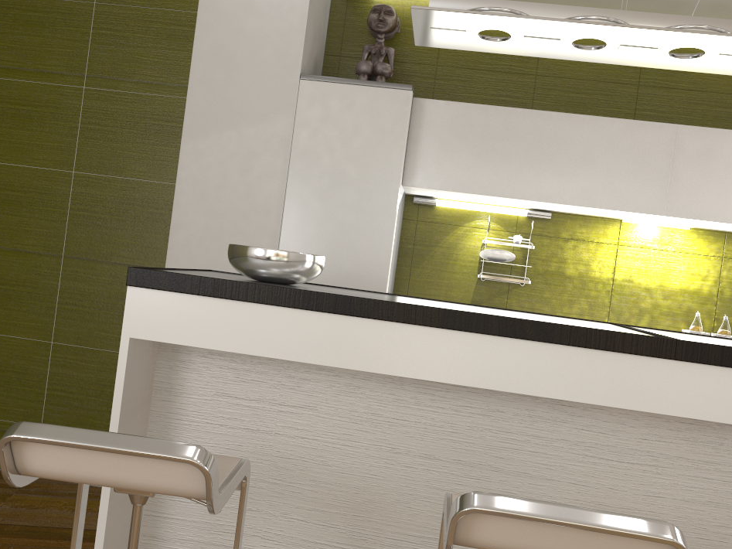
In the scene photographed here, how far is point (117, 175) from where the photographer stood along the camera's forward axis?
3.33 m

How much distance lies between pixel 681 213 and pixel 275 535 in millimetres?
2316

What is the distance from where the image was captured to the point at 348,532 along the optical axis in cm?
205

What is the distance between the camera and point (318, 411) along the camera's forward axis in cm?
206

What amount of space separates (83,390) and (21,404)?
0.33 meters

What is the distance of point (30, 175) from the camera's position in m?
3.38

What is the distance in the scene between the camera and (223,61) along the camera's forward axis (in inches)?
129

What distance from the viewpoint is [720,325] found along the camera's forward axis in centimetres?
346

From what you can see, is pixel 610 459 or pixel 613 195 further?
pixel 613 195

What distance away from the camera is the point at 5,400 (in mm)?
3385

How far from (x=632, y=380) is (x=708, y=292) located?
202cm

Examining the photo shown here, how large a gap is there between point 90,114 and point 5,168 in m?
0.51

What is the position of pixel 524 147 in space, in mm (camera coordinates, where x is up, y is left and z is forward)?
(604, -753, 3249)

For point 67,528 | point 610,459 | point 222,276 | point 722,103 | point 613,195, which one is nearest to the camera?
point 610,459

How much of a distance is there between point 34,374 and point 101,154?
113 cm

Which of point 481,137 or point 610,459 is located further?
point 481,137

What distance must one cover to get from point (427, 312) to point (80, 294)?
218cm

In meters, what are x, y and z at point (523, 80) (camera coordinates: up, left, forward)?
(1.01, -0.83, 3.58)

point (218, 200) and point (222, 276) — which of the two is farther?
point (218, 200)

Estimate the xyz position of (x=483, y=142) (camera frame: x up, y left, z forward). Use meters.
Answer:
(0.63, -0.56, 3.27)

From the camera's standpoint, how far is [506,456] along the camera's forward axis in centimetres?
200

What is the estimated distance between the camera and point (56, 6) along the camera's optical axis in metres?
3.37

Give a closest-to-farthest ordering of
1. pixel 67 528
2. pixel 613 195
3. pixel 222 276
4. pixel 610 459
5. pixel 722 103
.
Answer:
1. pixel 610 459
2. pixel 222 276
3. pixel 67 528
4. pixel 613 195
5. pixel 722 103
